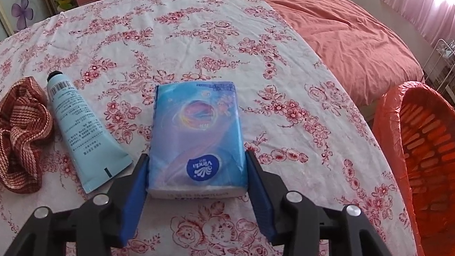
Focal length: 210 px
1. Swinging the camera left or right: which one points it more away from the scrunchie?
right
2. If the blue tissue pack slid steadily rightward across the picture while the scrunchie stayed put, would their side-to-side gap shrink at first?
no
